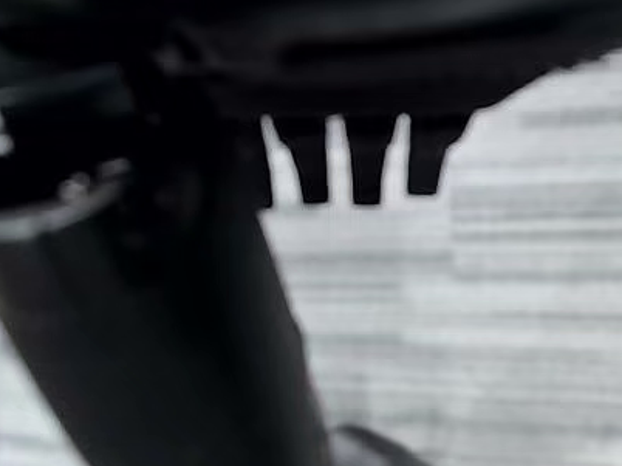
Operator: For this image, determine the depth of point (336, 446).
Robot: 571 mm
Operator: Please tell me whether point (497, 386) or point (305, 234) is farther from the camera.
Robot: point (305, 234)
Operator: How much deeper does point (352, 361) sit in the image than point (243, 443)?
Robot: 498 mm
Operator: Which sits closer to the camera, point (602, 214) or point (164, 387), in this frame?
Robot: point (164, 387)
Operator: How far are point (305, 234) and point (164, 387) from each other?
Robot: 563 mm
